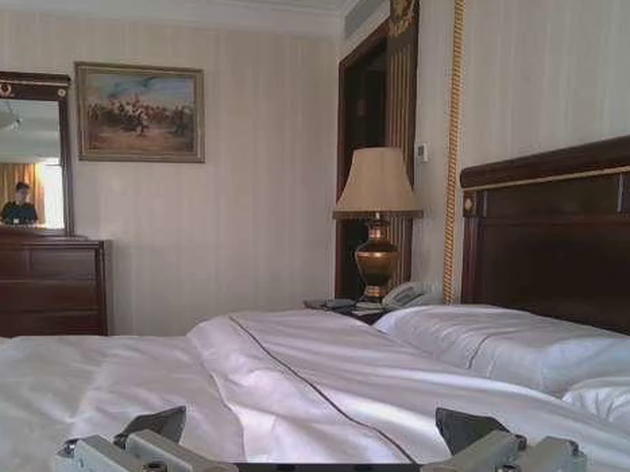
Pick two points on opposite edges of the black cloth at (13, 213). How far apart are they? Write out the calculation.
Real size ≈ 20.7 cm
Edges: (0, 213), (35, 213)
Apparent size = 35 - 0 = 35 px
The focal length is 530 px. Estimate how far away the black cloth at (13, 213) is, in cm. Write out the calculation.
Depth = focal length · real size / apparent size = 530 · 20.7 / 35 = 313.5 cm
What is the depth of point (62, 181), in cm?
330.7
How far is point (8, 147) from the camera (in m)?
3.219
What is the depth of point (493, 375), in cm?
131.3
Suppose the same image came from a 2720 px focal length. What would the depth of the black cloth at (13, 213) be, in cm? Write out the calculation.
Depth = focal length · real size / apparent size = 2720 · 20.7 / 35 = 1608.7 cm
